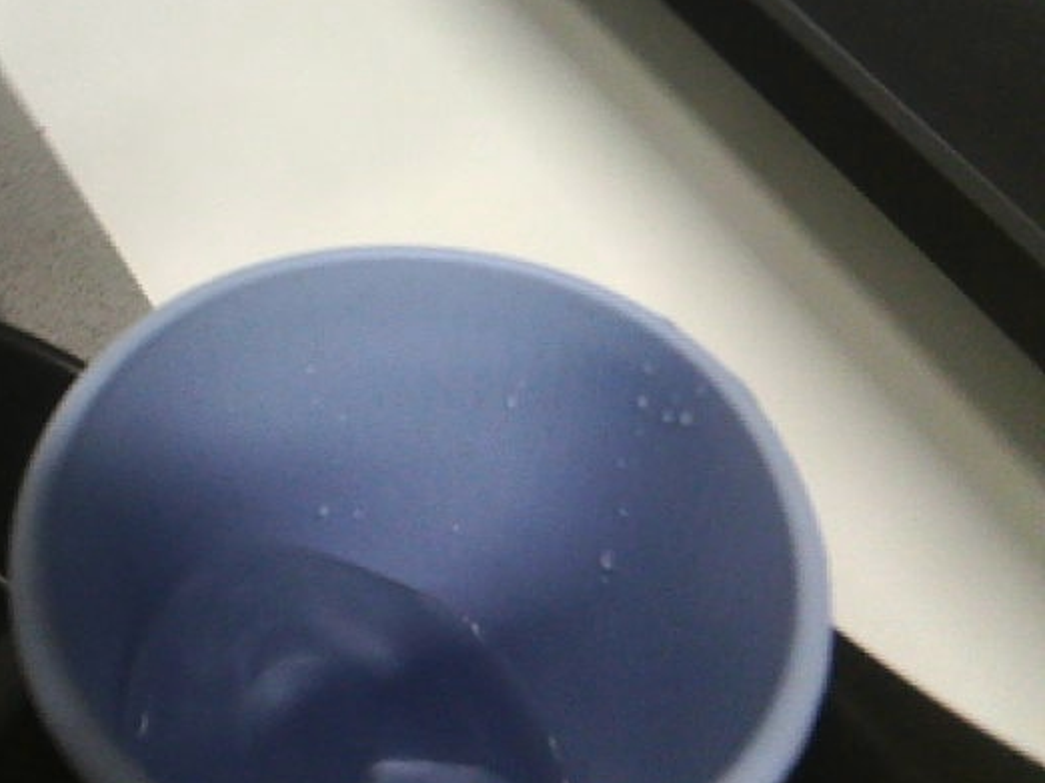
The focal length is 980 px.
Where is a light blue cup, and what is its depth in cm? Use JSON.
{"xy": [477, 429], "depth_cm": 12.3}
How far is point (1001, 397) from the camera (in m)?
0.320
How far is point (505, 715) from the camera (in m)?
0.146
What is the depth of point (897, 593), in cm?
33.8
